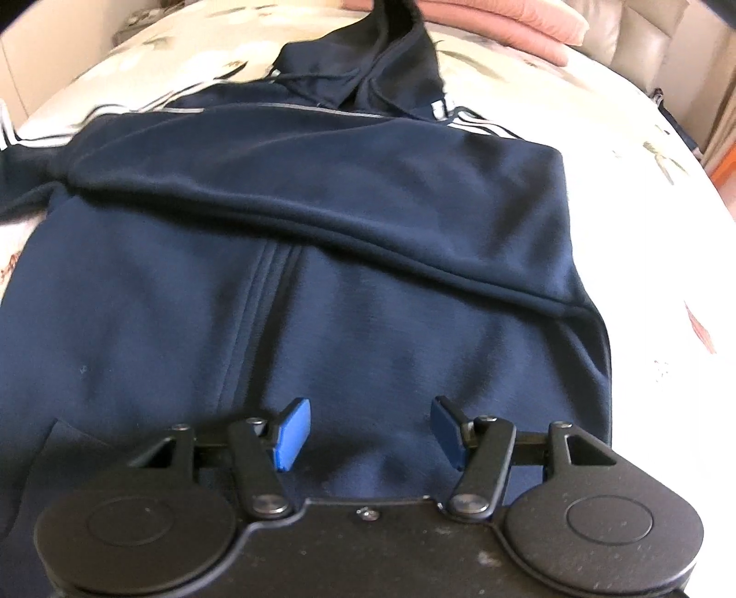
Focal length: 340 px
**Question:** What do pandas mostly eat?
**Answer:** Pandas mostly eat bamboo.

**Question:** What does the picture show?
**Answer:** A navy hooded top with white stripes on its sleeves lies on a bed with a pale floral cover, with a black gripper with blue tips in front.

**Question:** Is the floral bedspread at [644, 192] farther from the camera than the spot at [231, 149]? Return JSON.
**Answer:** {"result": true}

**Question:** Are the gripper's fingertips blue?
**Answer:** Yes, the gripper's fingertips are blue.

